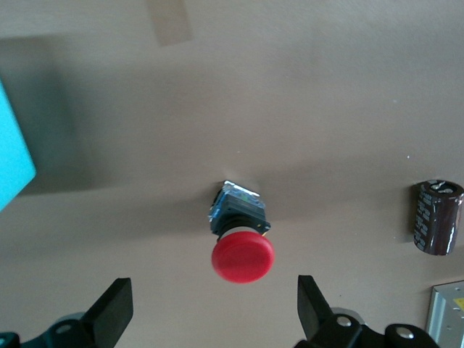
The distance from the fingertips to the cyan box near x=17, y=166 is 6.2 inches.
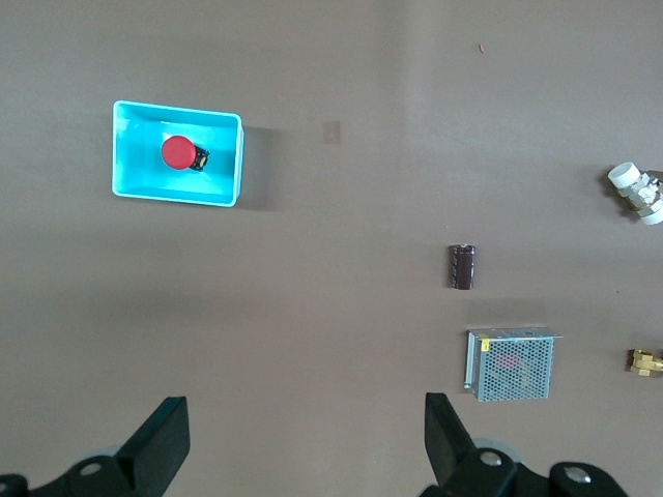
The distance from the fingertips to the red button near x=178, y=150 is 14.5 inches.
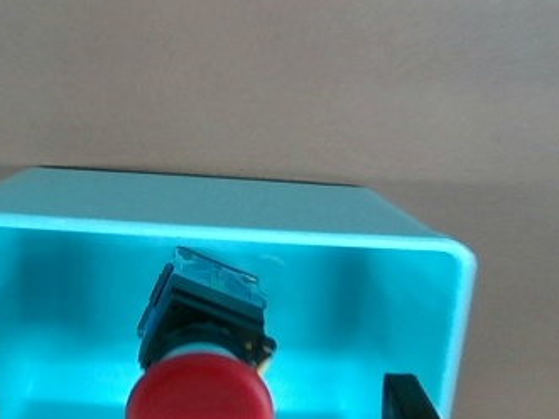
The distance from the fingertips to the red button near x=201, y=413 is 1.0 inches.
